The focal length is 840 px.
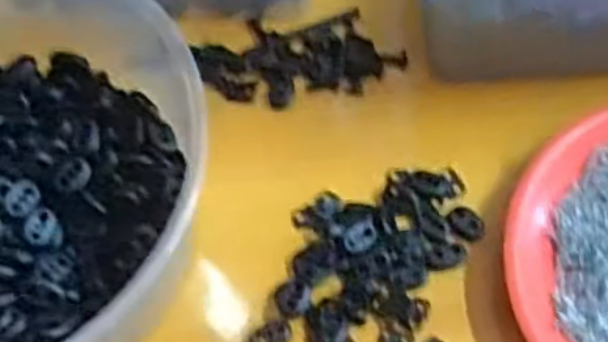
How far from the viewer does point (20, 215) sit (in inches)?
17.65

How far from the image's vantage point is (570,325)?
40.6 cm

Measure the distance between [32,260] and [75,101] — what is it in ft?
0.30

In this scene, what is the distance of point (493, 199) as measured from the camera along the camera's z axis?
451 mm

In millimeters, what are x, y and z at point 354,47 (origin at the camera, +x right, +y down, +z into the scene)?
(31, -73, 505)

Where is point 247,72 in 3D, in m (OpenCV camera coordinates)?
(-0.032, -0.057, 0.503)

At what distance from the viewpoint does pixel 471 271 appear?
0.44 metres

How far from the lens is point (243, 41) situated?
51.2 cm

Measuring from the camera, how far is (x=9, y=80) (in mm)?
490

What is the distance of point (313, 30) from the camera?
20.13 inches

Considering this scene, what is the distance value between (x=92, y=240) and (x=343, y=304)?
5.22 inches

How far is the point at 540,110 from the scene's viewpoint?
56.0cm

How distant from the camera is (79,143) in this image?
463mm

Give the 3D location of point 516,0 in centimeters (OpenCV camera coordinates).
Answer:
(11.1, -8.9, 43.3)
